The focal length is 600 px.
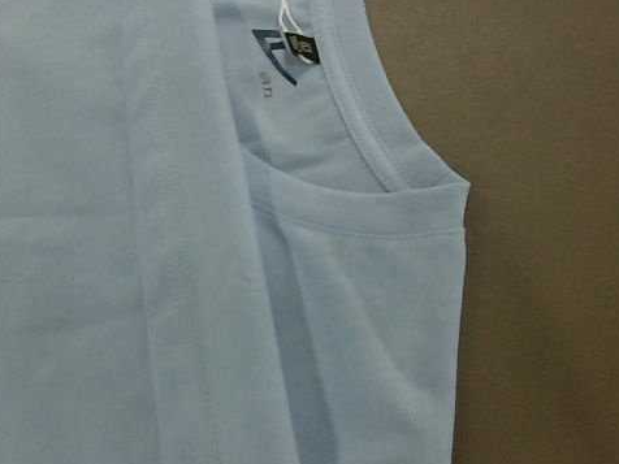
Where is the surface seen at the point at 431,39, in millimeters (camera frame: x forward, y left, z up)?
(259, -53, 84)

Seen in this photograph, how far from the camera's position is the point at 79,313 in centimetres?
22.9

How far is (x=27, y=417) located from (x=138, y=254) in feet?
0.226

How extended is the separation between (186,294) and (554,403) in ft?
0.436

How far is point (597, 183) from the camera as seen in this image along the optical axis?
0.749ft

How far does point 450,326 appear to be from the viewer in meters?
0.213

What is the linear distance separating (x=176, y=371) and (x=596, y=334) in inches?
5.76

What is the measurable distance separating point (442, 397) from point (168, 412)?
0.094m

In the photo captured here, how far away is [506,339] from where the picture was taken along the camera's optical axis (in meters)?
0.210

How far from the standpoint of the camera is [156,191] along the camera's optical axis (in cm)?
24.5

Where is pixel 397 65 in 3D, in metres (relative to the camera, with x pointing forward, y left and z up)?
(0.256, -0.038, 0.072)

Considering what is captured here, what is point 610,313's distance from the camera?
210 mm

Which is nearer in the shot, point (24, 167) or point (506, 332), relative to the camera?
point (506, 332)

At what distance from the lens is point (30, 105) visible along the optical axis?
267 millimetres

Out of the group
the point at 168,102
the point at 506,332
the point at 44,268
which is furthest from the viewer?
the point at 168,102

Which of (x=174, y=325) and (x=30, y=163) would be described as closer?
(x=174, y=325)

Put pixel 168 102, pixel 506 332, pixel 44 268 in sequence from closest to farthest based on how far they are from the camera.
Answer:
pixel 506 332 < pixel 44 268 < pixel 168 102

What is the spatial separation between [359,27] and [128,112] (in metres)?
0.109

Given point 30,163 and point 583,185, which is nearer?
point 583,185

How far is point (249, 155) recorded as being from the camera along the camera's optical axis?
0.811 feet

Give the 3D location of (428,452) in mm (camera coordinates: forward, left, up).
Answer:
(199, -38, -71)

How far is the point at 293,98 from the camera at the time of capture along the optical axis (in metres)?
0.254

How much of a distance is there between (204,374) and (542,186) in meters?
0.144
